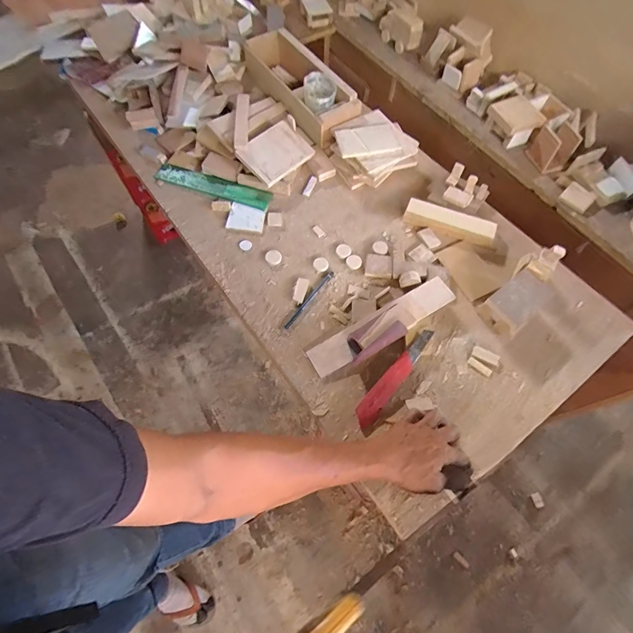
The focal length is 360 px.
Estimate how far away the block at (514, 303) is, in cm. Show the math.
Edges: (489, 327), (542, 279)
Physical size ≈ 11.9 cm
Apparent size = √((542 − 489)² + (327 − 279)²) = 72 px
Distance = focal length × physical size ÷ apparent size = 360 × 11.9 ÷ 72 = 59.5 cm
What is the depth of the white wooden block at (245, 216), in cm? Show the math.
Edges: (227, 216), (264, 223)
Physical size ≈ 7.5 cm
Apparent size = √((264 − 227)² + (223 − 216)²) = 38 px
Distance = focal length × physical size ÷ apparent size = 360 × 7.5 ÷ 38 = 71.1 cm
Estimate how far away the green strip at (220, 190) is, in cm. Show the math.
Edges: (157, 170), (269, 202)
Physical size ≈ 23.6 cm
Apparent size = √((269 − 157)² + (202 − 170)²) = 116 px
Distance = focal length × physical size ÷ apparent size = 360 × 23.6 ÷ 116 = 73.2 cm
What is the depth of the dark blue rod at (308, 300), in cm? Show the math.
Edges: (332, 271), (283, 328)
Physical size ≈ 13.2 cm
Apparent size = √((332 − 283)² + (328 − 271)²) = 75 px
Distance = focal length × physical size ÷ apparent size = 360 × 13.2 ÷ 75 = 63.4 cm
